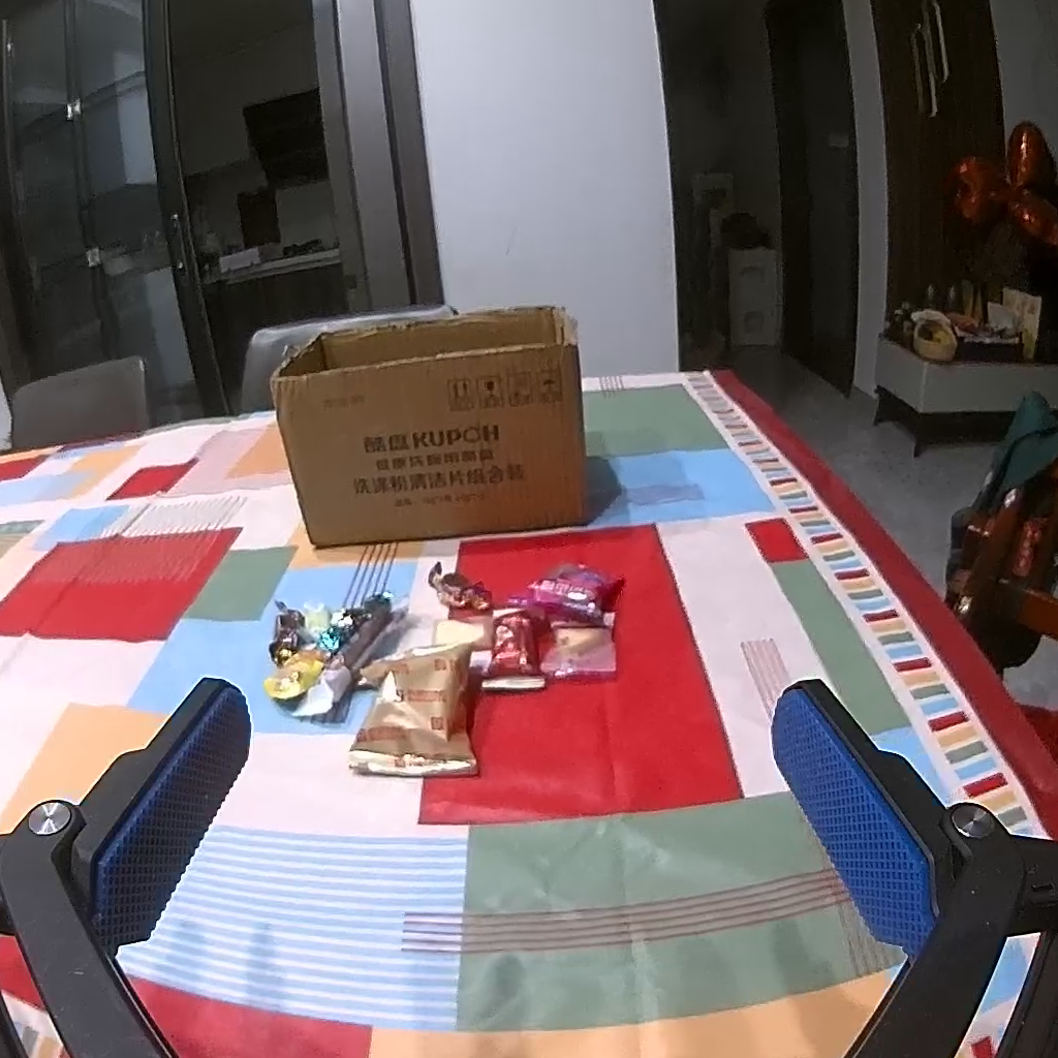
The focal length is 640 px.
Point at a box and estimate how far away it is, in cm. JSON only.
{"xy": [435, 431], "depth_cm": 47.3}
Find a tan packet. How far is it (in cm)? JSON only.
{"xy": [417, 710], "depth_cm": 30.8}
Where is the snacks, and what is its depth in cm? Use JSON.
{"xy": [445, 654], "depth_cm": 34.0}
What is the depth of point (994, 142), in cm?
179.3
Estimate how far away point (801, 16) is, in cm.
230.1
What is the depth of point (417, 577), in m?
0.472
